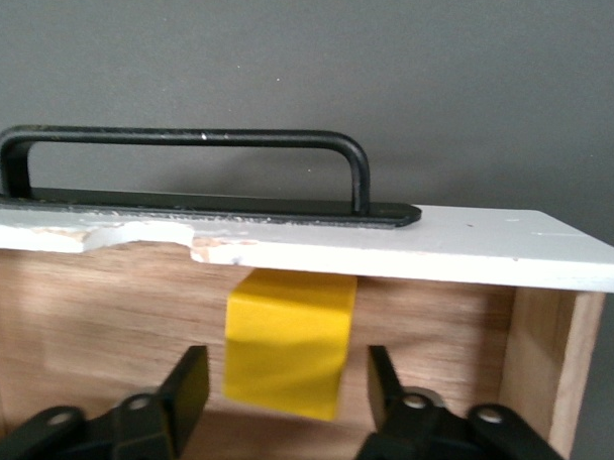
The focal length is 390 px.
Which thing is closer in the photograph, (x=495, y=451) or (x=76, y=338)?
(x=495, y=451)

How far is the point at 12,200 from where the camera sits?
6.17 inches

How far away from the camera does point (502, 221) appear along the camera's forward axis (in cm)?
16.3

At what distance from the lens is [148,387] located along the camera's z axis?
0.220 metres

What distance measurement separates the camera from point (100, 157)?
31.6 cm

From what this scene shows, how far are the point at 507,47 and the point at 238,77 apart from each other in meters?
0.188

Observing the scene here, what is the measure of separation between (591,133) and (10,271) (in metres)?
0.378

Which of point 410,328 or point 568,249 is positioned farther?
point 410,328

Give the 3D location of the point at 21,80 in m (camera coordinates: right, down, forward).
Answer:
(-0.226, -0.119, 0.306)

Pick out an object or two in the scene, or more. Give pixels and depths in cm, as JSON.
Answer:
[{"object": "yellow block", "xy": [286, 340], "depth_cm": 14.8}]

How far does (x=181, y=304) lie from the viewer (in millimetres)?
205

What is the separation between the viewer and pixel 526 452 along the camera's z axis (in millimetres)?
90

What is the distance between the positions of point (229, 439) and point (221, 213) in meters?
0.145

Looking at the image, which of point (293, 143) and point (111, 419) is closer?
point (111, 419)

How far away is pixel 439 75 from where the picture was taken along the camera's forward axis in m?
0.272

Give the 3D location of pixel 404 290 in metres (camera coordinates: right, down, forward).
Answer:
(0.047, 0.029, 0.190)

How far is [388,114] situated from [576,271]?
0.644ft

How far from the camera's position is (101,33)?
0.290 meters
